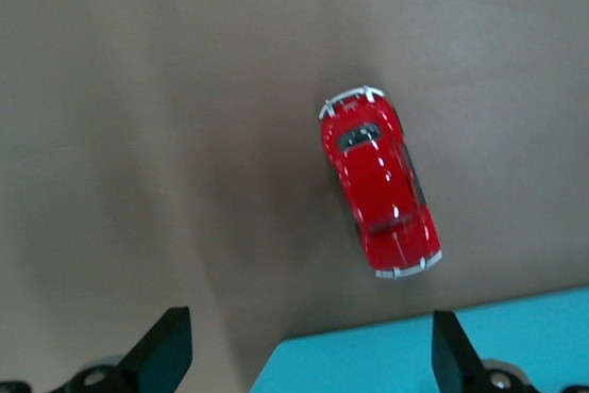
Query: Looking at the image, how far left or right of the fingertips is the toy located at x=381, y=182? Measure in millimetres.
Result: right: 32 millimetres
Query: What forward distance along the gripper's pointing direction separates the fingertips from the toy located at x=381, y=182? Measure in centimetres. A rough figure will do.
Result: 6 centimetres
